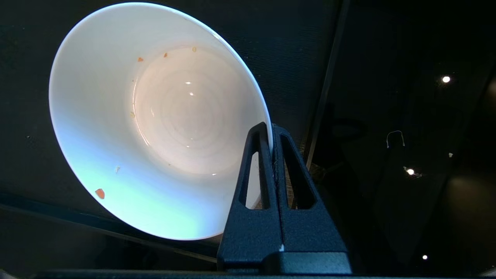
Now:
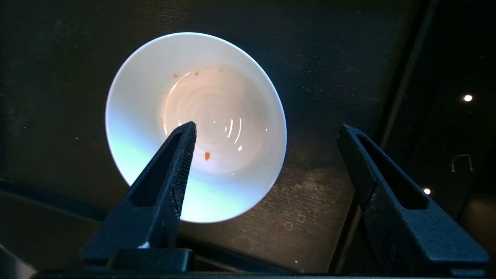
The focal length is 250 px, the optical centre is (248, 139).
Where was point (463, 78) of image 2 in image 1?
[390, 57]
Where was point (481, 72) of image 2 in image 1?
[406, 51]
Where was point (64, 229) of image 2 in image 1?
[26, 229]
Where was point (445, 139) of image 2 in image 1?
[379, 117]
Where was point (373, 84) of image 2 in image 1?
[308, 67]
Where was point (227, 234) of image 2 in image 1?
hidden
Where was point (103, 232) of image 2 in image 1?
on the gripper
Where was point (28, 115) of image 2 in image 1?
out of view
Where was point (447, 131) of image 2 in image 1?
[380, 109]
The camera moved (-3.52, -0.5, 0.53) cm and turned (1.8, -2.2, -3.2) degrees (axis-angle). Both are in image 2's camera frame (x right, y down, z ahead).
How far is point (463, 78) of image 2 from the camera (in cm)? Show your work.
Same point in image 1: (390, 57)
Lens distortion: small
Corrected for the turn = (390, 57) rotated by (-1.8, 2.2, 3.2) degrees = (406, 72)
Parallax in x = 406 - 463 = -57 px
Pixels from centre = 406 - 248 = 158 px
Depth = (focal length * move right - pixels from centre * move ahead) / parallax = (250 * (-3.52) - 158 * 0.53) / (-57) = (-880 - 83.74) / (-57) = -963.74 / (-57) = 16.9 cm
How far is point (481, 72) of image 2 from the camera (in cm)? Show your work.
Same point in image 1: (406, 51)
Lens distortion: small
Corrected for the turn = (406, 51) rotated by (-1.8, 2.2, 3.2) degrees = (423, 67)
Parallax in x = 423 - 481 = -58 px
Pixels from centre = 423 - 248 = 175 px
Depth = (focal length * move right - pixels from centre * move ahead) / parallax = (250 * (-3.52) - 175 * 0.53) / (-58) = (-880 - 92.75) / (-58) = -972.75 / (-58) = 16.8 cm
